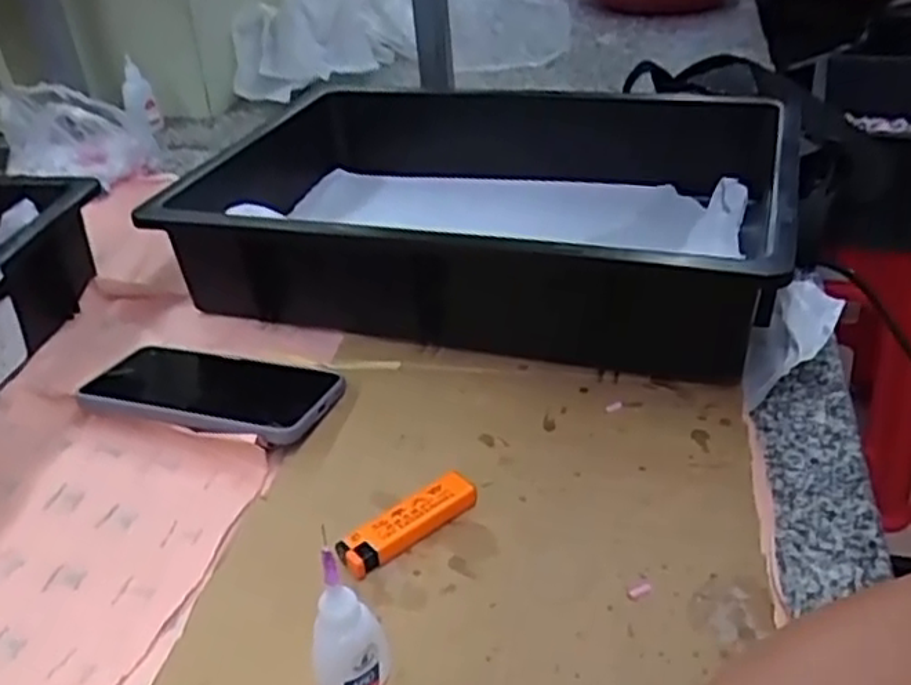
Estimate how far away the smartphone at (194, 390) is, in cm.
55.2
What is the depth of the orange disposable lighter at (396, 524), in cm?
44.5
